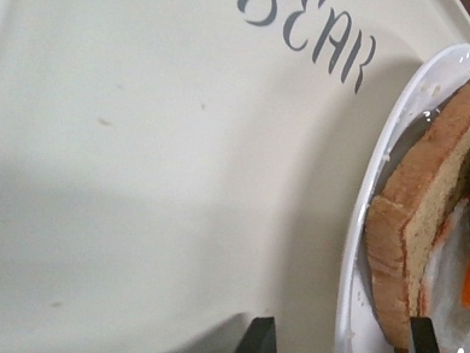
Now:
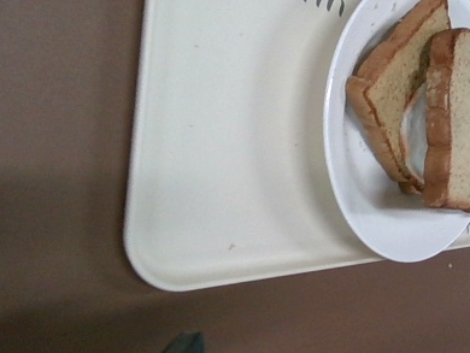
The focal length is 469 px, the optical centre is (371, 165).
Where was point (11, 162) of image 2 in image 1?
out of view
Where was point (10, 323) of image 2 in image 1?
out of view
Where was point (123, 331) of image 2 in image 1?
out of view
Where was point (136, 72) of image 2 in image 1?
out of view
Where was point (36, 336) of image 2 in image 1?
out of view
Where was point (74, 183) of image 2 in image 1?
out of view
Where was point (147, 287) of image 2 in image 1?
out of view
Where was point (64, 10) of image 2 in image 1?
out of view
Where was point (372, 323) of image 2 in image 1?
out of view
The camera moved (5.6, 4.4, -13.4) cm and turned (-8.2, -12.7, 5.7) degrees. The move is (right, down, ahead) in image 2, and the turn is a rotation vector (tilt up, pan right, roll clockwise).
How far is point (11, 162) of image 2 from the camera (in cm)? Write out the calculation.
Match in image 1: out of view, so can't triangulate
Estimated depth ≈ 20.0 cm
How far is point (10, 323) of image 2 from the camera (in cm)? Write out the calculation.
Match in image 1: out of view, so can't triangulate
Estimated depth ≈ 20.5 cm
